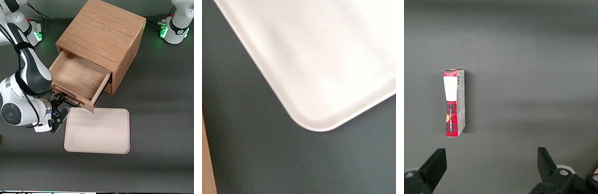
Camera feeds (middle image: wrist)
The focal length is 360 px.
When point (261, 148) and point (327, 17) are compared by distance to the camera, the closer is point (327, 17).
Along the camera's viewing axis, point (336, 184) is 39 cm out.
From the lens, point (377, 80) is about 34 cm away.
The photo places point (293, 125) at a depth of 38 cm.
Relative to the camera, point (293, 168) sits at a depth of 40 cm.
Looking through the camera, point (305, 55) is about 36 cm away.
